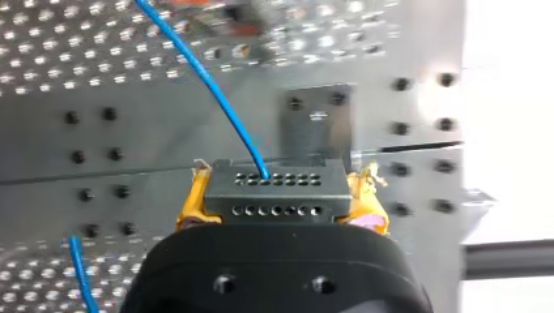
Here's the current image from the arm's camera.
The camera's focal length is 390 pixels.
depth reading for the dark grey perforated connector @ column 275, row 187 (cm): 11.7
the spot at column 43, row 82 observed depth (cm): 29.7
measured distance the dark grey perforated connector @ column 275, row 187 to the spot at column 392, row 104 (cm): 18.6
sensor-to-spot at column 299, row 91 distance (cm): 27.6
